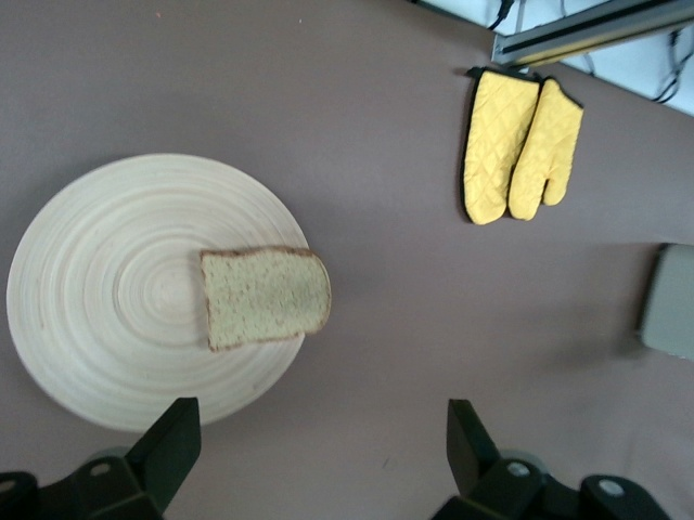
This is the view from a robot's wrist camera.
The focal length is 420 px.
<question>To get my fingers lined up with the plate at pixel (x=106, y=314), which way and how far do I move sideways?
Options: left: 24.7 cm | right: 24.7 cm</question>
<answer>left: 24.7 cm</answer>
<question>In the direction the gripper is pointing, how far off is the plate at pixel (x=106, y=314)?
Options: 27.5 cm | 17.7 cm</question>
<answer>27.5 cm</answer>
